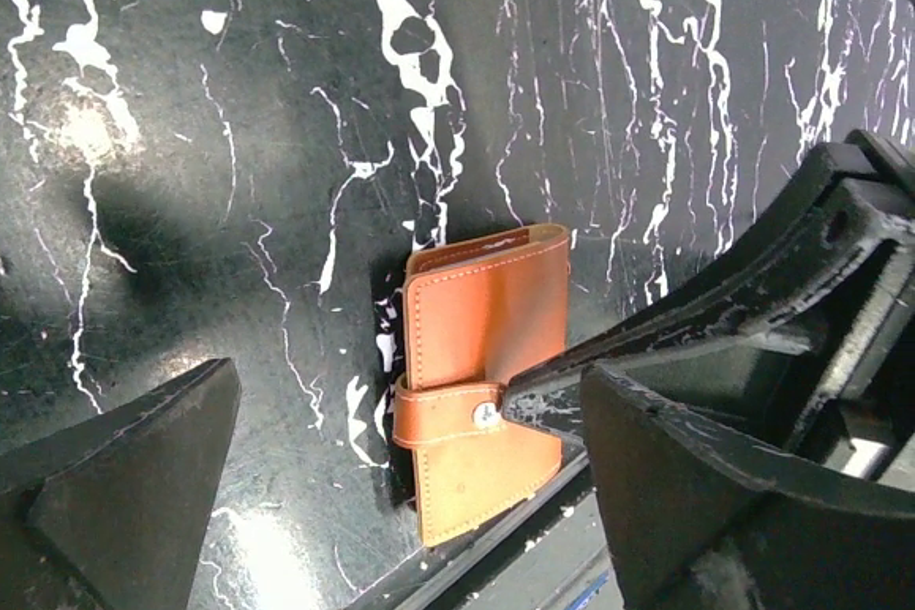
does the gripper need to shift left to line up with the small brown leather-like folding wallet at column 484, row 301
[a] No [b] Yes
a
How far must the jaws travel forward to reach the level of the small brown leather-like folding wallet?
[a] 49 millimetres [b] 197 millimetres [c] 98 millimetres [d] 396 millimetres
a
